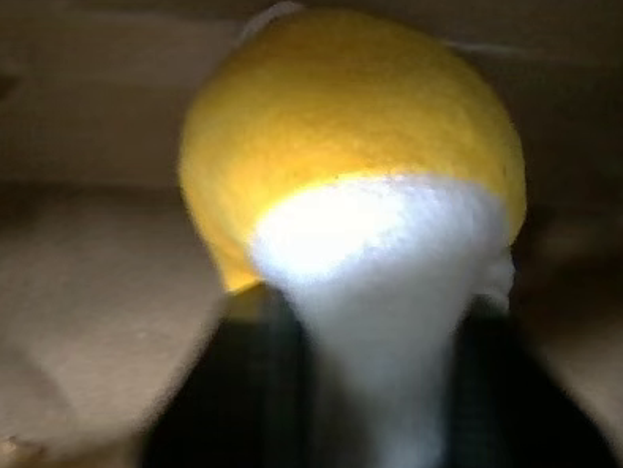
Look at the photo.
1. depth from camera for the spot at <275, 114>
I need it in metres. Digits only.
0.074
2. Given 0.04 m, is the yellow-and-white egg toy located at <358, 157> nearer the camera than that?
Nope.
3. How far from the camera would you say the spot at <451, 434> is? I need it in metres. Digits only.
0.073
